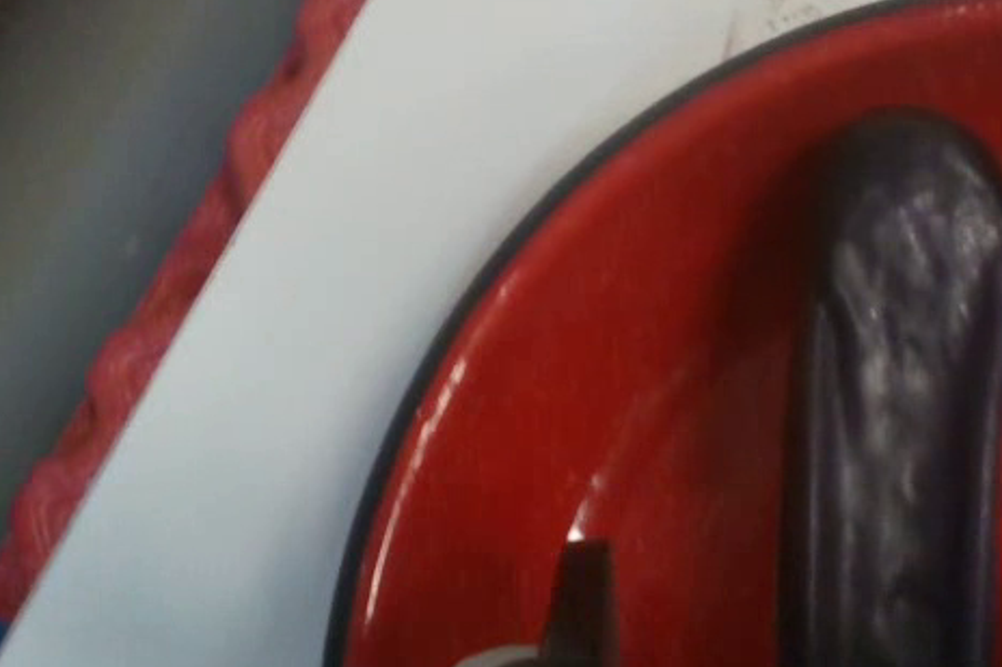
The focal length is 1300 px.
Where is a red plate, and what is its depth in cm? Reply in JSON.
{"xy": [590, 413], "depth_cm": 23.6}
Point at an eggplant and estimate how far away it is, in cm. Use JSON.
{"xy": [903, 391], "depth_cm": 20.6}
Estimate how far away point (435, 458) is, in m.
0.217
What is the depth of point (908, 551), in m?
0.203
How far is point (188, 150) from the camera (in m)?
0.522
